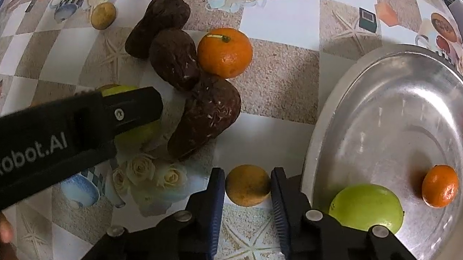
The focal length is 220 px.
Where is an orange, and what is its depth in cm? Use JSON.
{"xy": [224, 51], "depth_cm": 13.3}
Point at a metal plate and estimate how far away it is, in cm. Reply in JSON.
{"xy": [401, 115], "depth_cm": 15.5}
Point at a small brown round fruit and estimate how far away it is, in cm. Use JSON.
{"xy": [104, 13], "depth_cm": 15.1}
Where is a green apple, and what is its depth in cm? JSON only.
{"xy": [361, 206], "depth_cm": 10.8}
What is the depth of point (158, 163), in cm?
14.1
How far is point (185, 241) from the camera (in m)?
0.07
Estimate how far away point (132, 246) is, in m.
0.06
